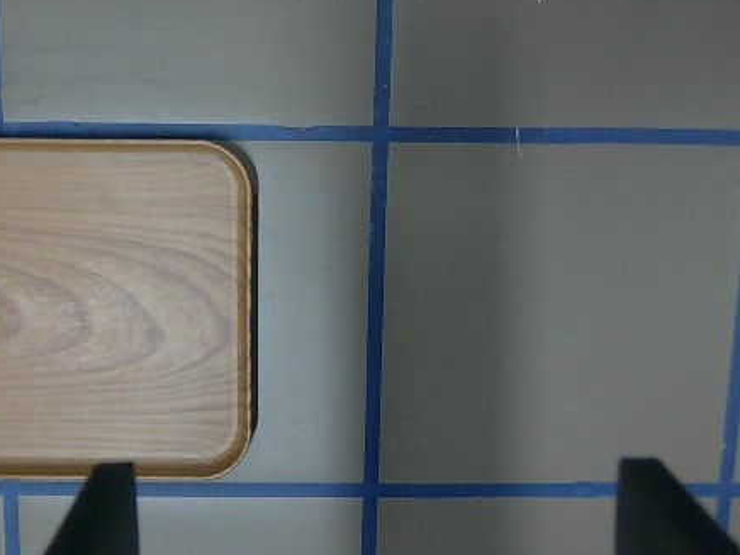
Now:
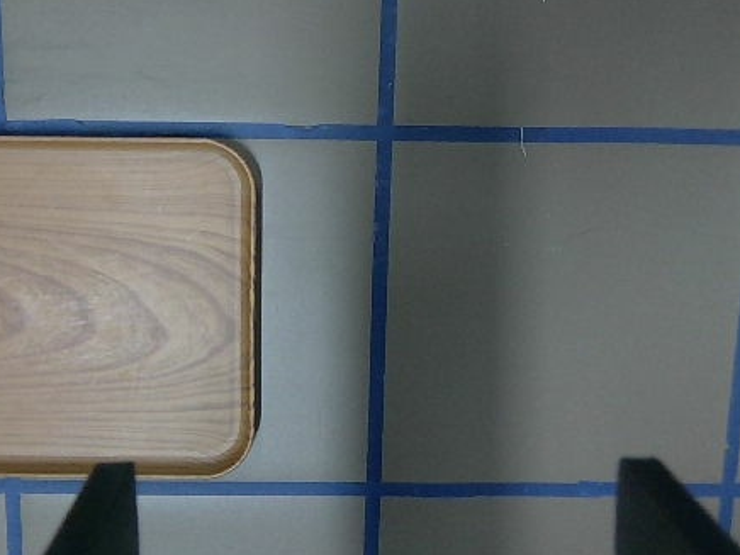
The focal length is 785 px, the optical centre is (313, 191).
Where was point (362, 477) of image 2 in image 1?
[359, 478]
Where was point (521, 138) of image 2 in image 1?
[517, 138]
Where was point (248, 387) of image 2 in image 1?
[245, 389]
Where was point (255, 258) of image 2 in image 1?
[251, 260]
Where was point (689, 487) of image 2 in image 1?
[688, 487]
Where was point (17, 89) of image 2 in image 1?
[14, 91]
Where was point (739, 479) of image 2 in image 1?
[736, 479]
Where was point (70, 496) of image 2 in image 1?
[69, 497]
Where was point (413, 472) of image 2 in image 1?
[410, 473]
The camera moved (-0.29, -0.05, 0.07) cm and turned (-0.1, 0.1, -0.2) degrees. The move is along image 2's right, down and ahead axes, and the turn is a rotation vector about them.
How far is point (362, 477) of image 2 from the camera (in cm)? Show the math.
In image 1: (359, 478)
Lens distortion: small
Without the rotation = (359, 478) rotated by (0.1, -0.1, 0.2) degrees = (357, 477)
Shift in x = 357 - 362 = -5 px, too small to triangulate
Depth by eye: about 53.1 cm
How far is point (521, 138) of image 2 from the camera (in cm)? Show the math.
In image 1: (517, 138)
Lens distortion: small
Without the rotation = (517, 138) rotated by (0.1, -0.1, 0.2) degrees = (516, 137)
Shift in x = 516 - 521 = -5 px, too small to triangulate
Depth by eye: about 50.0 cm
